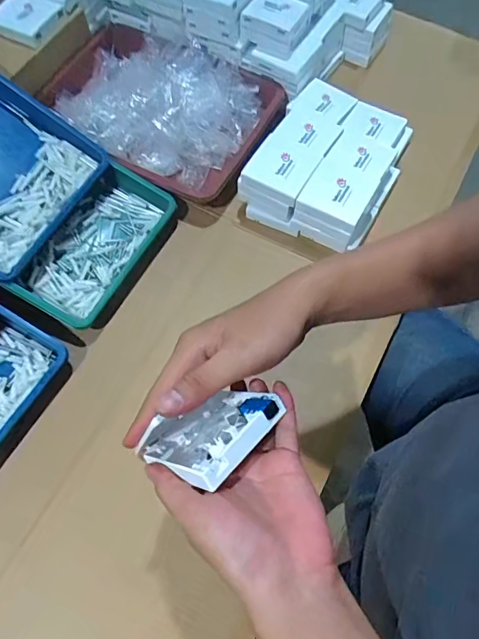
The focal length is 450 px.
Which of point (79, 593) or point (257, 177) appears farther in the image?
point (257, 177)

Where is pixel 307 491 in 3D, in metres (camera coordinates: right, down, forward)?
(0.047, 0.118, 0.310)

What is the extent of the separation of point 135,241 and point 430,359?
16.90 inches

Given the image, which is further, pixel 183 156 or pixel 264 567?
pixel 183 156

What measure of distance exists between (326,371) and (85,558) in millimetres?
370

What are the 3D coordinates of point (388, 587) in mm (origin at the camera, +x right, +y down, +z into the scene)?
(106, 191, 321)

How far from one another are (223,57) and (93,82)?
0.22 m

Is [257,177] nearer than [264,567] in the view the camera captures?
No

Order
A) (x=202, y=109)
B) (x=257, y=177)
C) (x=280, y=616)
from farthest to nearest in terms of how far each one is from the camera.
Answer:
(x=202, y=109) > (x=257, y=177) > (x=280, y=616)

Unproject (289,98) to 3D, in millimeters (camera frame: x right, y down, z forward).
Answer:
(80, -349, 711)

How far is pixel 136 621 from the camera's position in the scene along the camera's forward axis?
1.652ft

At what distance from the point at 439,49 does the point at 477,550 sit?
0.93 meters

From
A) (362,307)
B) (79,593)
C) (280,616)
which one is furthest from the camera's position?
(79,593)

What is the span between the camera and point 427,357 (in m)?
0.58

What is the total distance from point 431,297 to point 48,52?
0.67 m

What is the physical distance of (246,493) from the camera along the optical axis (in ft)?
1.05

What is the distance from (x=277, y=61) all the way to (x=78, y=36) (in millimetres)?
318

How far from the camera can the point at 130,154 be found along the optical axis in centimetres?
67.2

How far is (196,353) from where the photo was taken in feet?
1.05

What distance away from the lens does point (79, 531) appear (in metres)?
0.56

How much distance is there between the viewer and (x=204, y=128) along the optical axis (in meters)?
0.69

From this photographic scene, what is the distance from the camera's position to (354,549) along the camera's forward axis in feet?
1.40

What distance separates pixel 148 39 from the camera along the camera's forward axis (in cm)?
72.6
